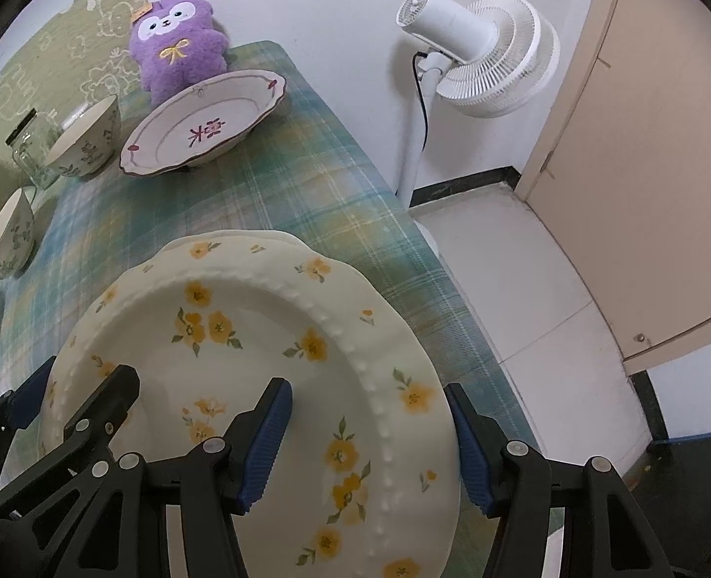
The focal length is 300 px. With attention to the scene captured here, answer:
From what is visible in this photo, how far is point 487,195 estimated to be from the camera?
1.13 m

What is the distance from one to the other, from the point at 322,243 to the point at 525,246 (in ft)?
3.52

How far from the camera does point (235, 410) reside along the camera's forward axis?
0.393 feet

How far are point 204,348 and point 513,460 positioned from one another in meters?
0.14

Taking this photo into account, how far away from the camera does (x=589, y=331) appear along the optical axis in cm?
85.8

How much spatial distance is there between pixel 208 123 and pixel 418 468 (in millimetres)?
335

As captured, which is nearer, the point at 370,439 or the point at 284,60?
the point at 370,439

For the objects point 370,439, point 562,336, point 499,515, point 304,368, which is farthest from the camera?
point 562,336

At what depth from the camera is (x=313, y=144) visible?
0.23 metres

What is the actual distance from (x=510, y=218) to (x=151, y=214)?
46.81 inches

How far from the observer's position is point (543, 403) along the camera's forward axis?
2.550ft

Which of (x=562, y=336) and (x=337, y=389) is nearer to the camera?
(x=337, y=389)

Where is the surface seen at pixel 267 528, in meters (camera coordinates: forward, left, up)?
(0.094, 0.038, -0.099)

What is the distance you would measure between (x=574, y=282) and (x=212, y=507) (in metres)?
1.25

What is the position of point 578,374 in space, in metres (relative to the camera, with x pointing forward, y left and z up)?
(0.800, -0.760, -0.277)

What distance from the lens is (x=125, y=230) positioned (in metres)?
0.21

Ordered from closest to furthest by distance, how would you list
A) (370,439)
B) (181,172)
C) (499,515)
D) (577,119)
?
(499,515), (370,439), (181,172), (577,119)

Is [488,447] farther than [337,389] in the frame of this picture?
No

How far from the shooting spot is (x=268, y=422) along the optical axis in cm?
8.9

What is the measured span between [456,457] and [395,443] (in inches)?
0.82

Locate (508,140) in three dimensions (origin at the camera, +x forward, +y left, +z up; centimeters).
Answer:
(92.4, -55.4, 55.9)

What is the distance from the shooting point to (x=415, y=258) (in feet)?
0.58

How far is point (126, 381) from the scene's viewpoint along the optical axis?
0.352 feet
